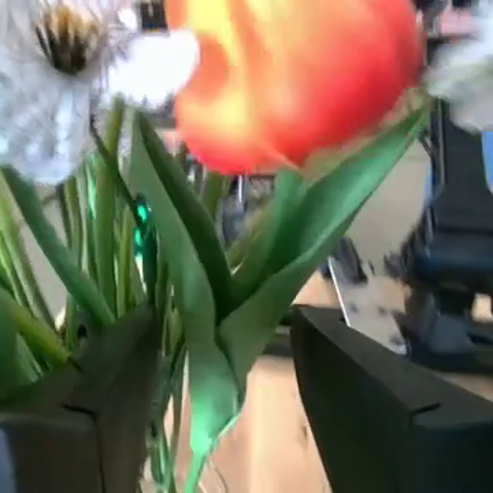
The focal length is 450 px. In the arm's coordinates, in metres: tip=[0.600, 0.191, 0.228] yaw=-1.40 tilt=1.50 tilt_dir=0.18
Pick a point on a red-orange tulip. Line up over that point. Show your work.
Red-orange tulip: pixel (295, 69)
Going straight down, the gripper lands at: (230, 327)
Error right in the picture: about 0.009 m
Error up in the picture: about -0.016 m (as if seen from straight overhead; perspective puts the point's pixel above the landing spot)
Picture right, in the arm's axes = (cos(yaw), sin(yaw)) = (cos(-1.40), sin(-1.40)) = (0.170, -0.985)
Picture up, in the arm's axes = (-sin(yaw), cos(yaw)) = (0.985, 0.170)
Move = error right * picture right + error up * picture up = 0.009 * (0.170, -0.985) + (-0.016) * (0.985, 0.170) = (-0.014, -0.012) m
Goal = tip + move = (0.600, 0.191) + (-0.014, -0.012) = (0.586, 0.179) m
Length of the move = sqrt((-0.014)^2 + (-0.012)^2) = 0.018 m
Lined up already (within 0.02 m)? 0.018 < 0.02, so yes
